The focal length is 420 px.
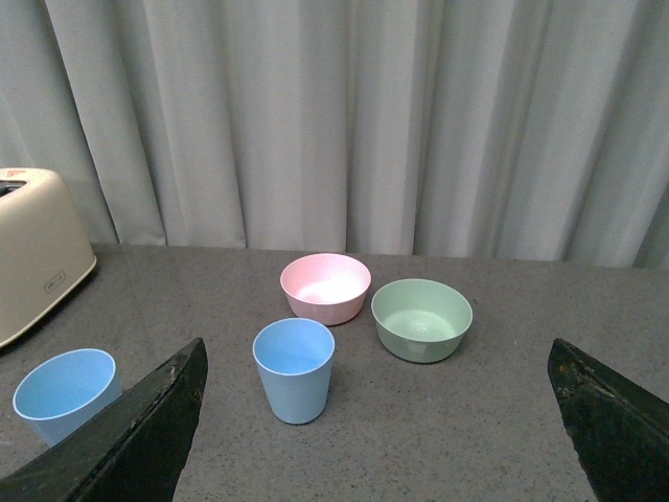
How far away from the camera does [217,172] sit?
2.025ft

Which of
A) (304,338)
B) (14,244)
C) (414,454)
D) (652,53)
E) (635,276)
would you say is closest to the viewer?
(414,454)

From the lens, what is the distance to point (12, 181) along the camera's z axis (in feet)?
1.743

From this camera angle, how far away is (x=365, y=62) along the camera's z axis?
56.1 centimetres

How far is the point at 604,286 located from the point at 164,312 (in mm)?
629

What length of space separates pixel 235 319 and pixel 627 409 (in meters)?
0.500

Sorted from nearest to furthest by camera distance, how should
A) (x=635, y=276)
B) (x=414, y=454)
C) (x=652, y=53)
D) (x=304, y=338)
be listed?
1. (x=414, y=454)
2. (x=304, y=338)
3. (x=652, y=53)
4. (x=635, y=276)

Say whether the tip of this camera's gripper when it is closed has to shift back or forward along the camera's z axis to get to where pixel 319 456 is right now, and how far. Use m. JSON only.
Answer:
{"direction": "forward", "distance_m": 0.271}

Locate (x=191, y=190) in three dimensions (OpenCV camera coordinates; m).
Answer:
(-0.218, -0.100, 0.633)

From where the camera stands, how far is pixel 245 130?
605mm

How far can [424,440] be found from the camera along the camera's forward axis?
385mm

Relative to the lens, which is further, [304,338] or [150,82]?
[150,82]

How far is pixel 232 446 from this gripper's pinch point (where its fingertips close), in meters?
0.334

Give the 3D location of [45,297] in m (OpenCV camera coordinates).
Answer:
(-0.371, 0.053, 0.528)

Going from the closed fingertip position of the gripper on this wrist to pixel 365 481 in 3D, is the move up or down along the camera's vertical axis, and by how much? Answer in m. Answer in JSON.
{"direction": "down", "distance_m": 0.169}

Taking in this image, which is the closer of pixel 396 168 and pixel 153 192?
pixel 396 168

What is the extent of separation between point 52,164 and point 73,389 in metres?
0.406

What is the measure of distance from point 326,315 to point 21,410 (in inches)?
11.86

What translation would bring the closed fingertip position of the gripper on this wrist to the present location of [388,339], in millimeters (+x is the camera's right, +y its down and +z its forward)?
(51, 70, 362)

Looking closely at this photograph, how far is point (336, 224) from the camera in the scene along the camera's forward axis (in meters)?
0.666

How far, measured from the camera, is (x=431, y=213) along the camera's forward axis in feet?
2.236

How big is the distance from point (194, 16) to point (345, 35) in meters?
0.188

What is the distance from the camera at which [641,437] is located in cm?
7.2

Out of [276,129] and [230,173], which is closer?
[276,129]

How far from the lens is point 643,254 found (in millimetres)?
666

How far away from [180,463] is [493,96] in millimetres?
588

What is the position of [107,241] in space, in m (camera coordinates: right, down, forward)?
(-0.391, -0.026, 0.710)
